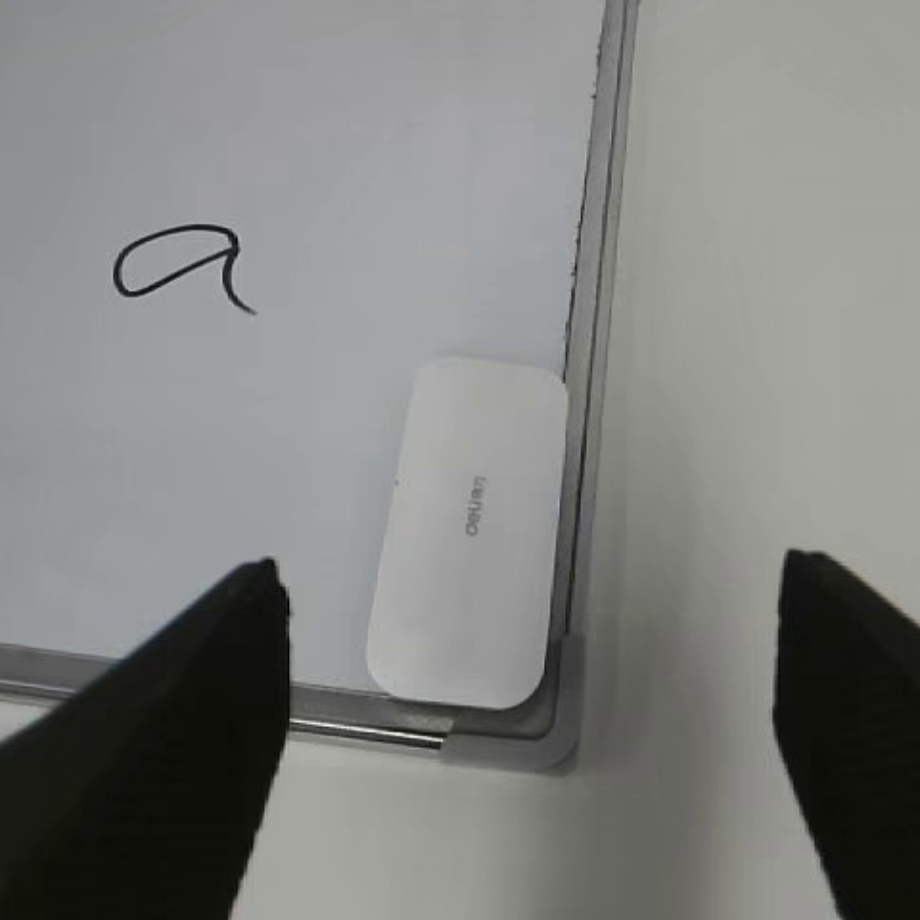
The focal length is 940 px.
(1) am i left of the eraser seen at (470, 558)
Solution: nope
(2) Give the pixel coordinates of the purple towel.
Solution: I don't see a purple towel.
